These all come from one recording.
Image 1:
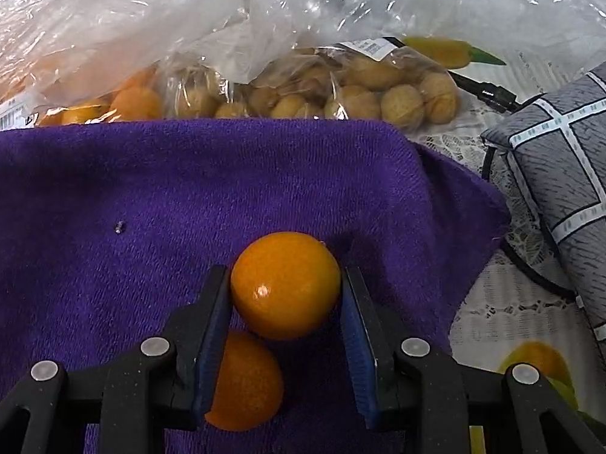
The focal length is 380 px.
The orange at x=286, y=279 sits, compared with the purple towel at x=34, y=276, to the right in the photo.
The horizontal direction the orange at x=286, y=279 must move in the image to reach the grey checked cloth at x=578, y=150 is right.
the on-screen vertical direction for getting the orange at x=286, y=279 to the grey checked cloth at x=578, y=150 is up
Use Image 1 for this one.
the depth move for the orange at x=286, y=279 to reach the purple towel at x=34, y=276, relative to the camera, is farther
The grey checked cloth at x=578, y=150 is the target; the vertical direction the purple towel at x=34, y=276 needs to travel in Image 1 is up.
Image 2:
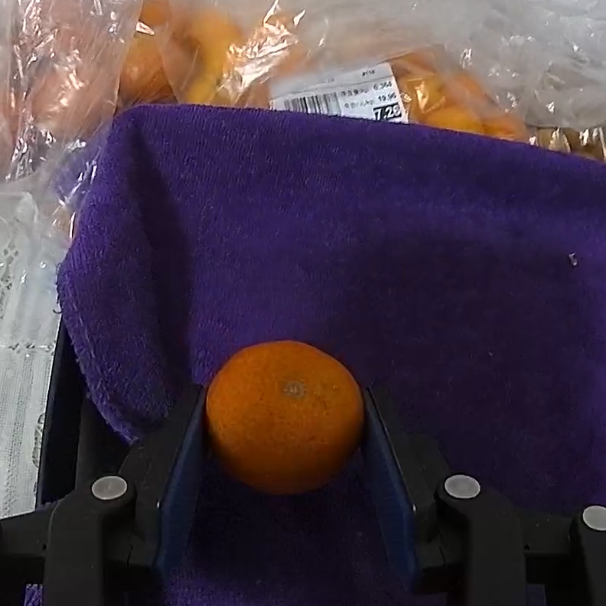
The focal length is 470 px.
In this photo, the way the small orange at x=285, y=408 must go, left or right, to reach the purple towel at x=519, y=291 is right.
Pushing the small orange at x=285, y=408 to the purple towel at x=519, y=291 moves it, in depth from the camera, farther
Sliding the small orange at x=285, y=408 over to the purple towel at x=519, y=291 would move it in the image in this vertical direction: up.
